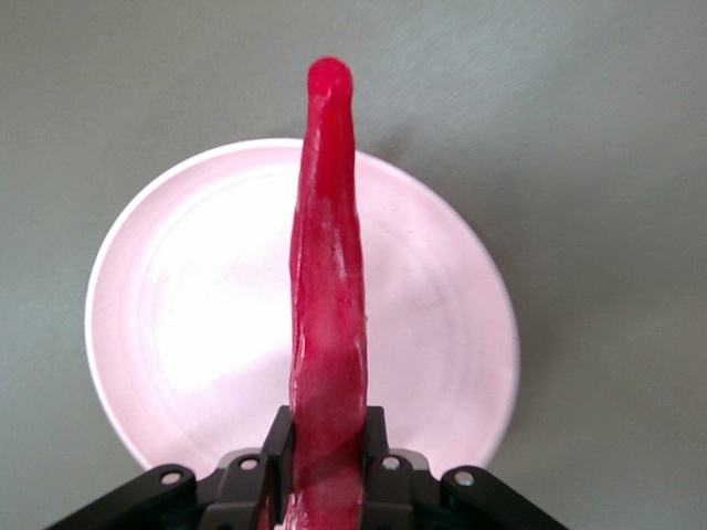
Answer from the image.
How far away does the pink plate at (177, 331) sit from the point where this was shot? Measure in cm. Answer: 21.7 centimeters.
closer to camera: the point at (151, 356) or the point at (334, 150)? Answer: The point at (334, 150).
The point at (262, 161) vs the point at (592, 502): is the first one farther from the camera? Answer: No.
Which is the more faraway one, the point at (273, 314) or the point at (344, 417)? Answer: The point at (273, 314).
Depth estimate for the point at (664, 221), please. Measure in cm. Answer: 18.5 centimeters.
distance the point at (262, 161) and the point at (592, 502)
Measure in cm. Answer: 23.9 centimeters.
